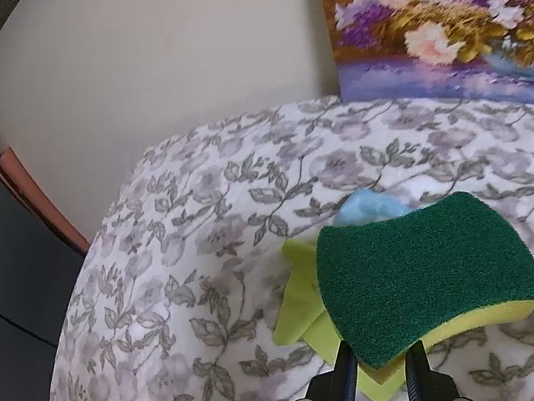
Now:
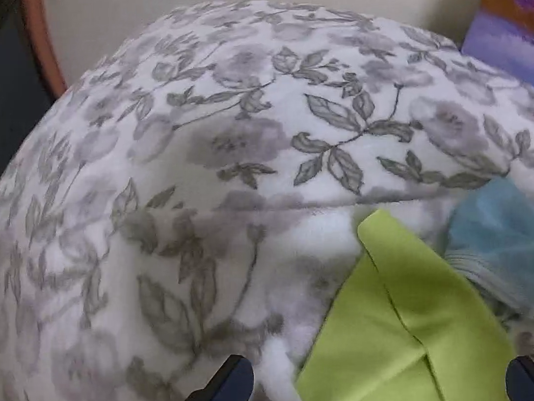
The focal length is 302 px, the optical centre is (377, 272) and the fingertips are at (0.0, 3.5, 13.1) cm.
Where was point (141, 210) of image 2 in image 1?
[181, 287]
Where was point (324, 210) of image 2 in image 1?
[269, 251]
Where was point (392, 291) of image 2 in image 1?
[308, 277]
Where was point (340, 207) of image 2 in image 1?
[277, 246]
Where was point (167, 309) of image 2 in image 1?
[208, 328]
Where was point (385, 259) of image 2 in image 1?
[300, 262]
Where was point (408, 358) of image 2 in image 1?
[322, 306]
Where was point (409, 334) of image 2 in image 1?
[321, 295]
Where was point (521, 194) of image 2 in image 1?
[381, 191]
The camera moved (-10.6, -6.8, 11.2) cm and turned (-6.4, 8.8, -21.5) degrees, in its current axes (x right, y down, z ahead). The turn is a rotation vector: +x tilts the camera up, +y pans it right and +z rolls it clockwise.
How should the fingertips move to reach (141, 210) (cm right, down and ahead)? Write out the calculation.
Same point in image 1: (181, 287)
Lens distortion: too large to triangulate
Depth by eye ≈ 13.9 cm
Right of the camera ≈ -14.3 cm
Down from the camera ≈ -3.7 cm
Offset = (right, down, depth) - fingertips = (-14.3, -3.7, 13.9) - (0.0, 3.5, 13.1) = (-14.3, -7.2, 0.8) cm
Between the fingers? no
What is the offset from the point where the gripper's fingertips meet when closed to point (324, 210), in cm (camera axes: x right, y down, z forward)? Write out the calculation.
Same point in image 1: (269, 251)
Lens distortion: too large to triangulate
Depth by eye ≈ 16.0 cm
Right of the camera = (x - centre x) * depth / focal length = (324 - 377) * 16.0 / 302 = -2.8 cm
Down from the camera = (y - centre y) * depth / focal length = (210 - 272) * 16.0 / 302 = -3.3 cm
Offset = (right, down, depth) - fingertips = (-2.8, -3.3, 16.0) - (0.0, 3.5, 13.1) = (-2.8, -6.8, 2.9) cm
Between the fingers? no
